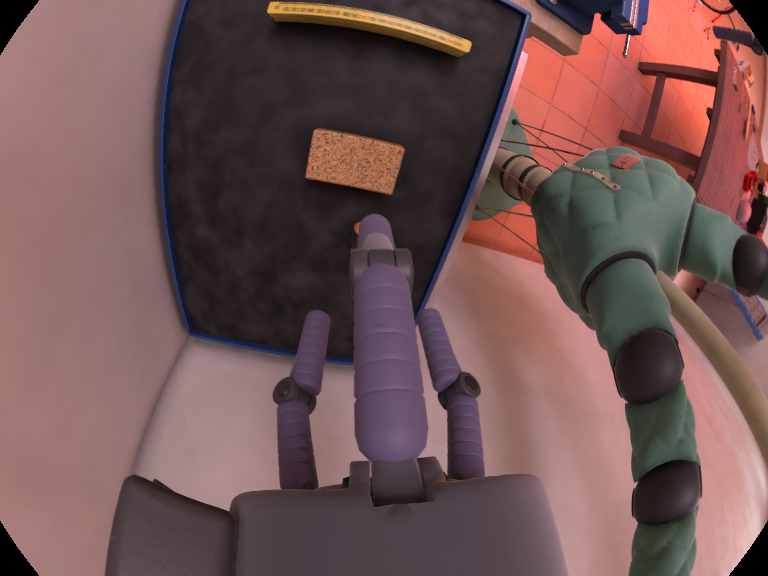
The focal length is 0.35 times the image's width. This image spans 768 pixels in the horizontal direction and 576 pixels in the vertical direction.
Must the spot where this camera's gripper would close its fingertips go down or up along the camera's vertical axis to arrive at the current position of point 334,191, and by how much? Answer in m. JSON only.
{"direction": "up", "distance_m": 0.137}

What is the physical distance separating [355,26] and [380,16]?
0.124ft

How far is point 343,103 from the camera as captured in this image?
10.76 inches

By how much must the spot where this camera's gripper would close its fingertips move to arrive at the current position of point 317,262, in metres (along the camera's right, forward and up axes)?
(-0.097, 0.274, 0.047)

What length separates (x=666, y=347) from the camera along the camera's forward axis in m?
0.208

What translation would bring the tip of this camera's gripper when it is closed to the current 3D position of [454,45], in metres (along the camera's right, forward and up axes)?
(0.083, 0.078, 0.278)

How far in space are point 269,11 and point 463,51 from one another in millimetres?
224

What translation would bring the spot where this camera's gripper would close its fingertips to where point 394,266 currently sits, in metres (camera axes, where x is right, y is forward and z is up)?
(0.007, -0.064, 0.013)

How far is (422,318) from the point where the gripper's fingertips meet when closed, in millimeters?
29

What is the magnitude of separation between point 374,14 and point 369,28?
0.025m

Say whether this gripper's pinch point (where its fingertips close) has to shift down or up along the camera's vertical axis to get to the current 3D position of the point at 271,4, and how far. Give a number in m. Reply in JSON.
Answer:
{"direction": "up", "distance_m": 0.321}

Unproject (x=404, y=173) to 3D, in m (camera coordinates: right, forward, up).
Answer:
(0.027, 0.334, 0.151)

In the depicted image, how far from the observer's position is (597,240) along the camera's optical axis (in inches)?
13.32

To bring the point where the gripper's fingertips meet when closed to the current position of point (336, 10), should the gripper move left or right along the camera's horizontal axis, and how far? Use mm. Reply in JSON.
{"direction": "left", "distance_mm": 46}

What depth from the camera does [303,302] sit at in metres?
0.448

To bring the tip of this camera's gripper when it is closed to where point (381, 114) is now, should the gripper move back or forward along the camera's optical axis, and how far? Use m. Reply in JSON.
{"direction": "forward", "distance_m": 0.155}

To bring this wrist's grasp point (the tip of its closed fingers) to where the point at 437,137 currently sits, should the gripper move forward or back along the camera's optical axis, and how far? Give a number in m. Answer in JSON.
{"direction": "forward", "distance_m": 0.175}

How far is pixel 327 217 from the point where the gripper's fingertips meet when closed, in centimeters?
26.6

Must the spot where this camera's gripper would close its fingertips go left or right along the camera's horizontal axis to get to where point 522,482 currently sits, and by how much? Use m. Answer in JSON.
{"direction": "right", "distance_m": 0.030}

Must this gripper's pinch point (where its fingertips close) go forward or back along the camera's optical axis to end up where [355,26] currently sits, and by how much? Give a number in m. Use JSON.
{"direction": "forward", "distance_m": 0.077}
